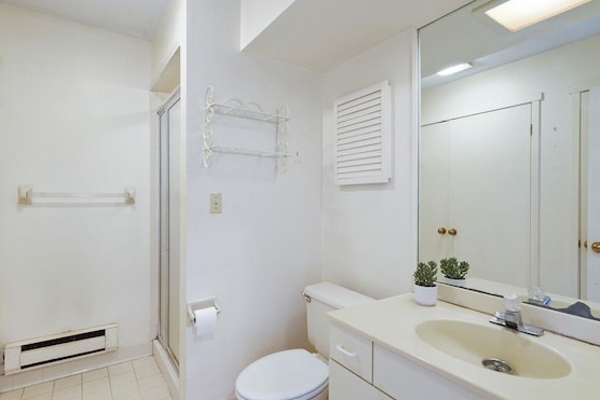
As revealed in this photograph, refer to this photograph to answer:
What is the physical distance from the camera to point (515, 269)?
1228 mm

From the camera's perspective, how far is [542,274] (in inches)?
45.5

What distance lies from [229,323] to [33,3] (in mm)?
2305

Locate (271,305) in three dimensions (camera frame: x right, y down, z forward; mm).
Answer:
(-176, 643, 1903)

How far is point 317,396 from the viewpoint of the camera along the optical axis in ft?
4.55

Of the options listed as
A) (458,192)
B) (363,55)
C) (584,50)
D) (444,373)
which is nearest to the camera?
(444,373)

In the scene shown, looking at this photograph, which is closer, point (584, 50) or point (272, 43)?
point (584, 50)

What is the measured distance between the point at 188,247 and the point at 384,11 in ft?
4.77

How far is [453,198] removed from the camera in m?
1.45

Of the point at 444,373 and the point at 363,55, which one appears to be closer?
the point at 444,373

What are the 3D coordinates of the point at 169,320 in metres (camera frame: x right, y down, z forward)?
(-0.91, 0.84, 2.16)

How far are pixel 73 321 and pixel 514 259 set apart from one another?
2.65 m

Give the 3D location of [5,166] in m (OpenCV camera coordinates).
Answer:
(-1.87, -0.21, 1.93)

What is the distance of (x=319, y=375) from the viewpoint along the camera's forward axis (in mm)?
1465

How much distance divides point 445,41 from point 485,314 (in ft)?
3.96

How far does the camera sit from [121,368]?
223cm

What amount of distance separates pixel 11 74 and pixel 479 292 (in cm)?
290

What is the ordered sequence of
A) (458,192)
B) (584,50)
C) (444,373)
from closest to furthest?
(444,373) < (584,50) < (458,192)

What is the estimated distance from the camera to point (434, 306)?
1325 millimetres

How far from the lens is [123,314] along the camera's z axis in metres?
2.31

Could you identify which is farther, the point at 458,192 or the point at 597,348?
the point at 458,192

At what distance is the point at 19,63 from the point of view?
1965mm

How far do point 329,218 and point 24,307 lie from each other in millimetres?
2080
